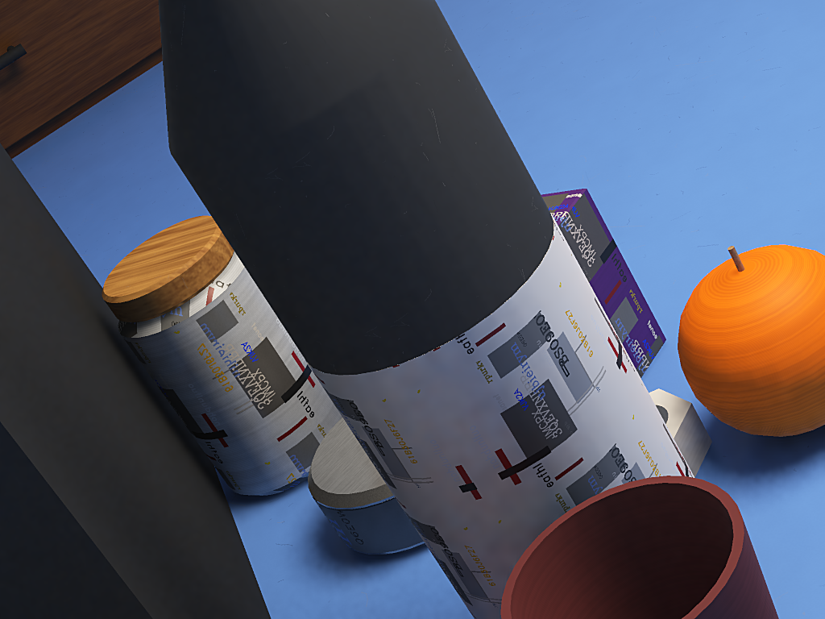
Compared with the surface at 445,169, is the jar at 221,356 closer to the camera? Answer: No.
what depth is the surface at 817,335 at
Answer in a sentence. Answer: The surface at 817,335 has a depth from the camera of 22.2 inches.
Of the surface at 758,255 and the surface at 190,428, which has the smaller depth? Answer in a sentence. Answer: In the depth comparison of the surface at 758,255 and the surface at 190,428, the closer one is the surface at 758,255.
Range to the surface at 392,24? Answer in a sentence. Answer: The range from the camera to the surface at 392,24 is 17.0 inches.
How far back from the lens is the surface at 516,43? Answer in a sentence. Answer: The surface at 516,43 has a depth from the camera of 44.1 inches.
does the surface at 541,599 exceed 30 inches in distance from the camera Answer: No.
